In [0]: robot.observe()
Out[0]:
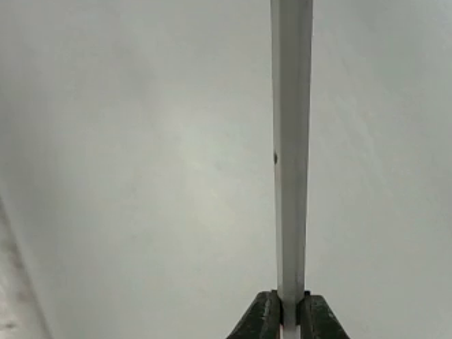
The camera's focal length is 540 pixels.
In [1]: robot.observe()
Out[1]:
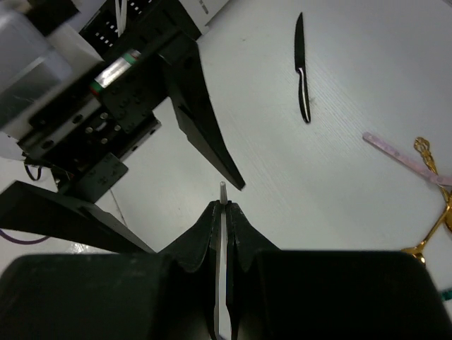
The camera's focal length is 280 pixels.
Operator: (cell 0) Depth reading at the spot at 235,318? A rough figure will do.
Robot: Approximately 38 centimeters.
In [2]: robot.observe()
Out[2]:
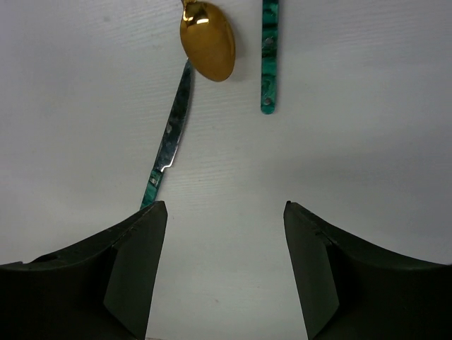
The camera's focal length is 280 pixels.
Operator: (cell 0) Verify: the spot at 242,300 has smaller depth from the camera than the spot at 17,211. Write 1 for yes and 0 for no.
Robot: 1
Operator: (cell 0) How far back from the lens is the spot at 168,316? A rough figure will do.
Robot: That's 40 centimeters.
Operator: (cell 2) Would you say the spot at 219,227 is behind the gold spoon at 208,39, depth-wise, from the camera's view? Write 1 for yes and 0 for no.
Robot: 1
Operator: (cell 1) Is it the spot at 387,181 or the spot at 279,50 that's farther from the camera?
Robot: Looks like the spot at 279,50.
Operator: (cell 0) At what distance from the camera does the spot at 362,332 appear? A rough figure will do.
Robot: Maybe 35 centimeters.
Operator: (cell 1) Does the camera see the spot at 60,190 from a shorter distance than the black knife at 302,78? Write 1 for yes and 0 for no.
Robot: 1
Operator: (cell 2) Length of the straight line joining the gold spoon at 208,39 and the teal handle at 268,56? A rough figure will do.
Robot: Roughly 5 centimeters in a straight line.
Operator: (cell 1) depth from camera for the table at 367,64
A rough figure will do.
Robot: Looks like 47 centimeters.
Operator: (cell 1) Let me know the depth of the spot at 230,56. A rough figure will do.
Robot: 56 centimeters, roughly.
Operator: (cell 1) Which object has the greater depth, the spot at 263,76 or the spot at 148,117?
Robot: The spot at 263,76 is further away.
